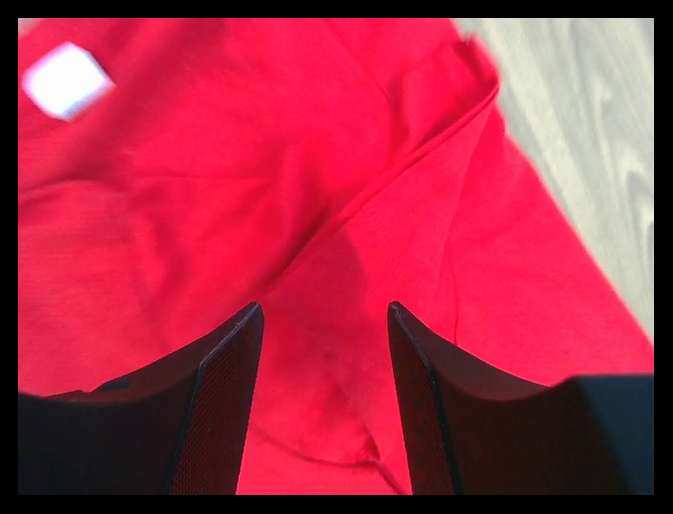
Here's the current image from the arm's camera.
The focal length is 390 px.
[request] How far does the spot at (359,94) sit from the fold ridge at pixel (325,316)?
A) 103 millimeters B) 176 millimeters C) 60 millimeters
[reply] A) 103 millimeters
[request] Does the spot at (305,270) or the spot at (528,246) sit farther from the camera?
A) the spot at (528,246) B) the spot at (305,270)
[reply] A) the spot at (528,246)
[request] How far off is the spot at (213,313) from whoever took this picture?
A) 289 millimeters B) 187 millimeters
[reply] B) 187 millimeters
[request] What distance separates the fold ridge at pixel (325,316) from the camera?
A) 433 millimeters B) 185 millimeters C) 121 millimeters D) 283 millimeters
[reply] B) 185 millimeters
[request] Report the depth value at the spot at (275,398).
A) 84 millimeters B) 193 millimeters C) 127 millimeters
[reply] B) 193 millimeters
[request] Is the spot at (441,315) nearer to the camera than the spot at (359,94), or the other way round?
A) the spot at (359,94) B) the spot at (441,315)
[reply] A) the spot at (359,94)
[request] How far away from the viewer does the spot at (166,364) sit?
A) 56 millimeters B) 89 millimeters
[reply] B) 89 millimeters
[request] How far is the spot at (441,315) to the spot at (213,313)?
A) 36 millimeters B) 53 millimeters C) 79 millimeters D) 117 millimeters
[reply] D) 117 millimeters
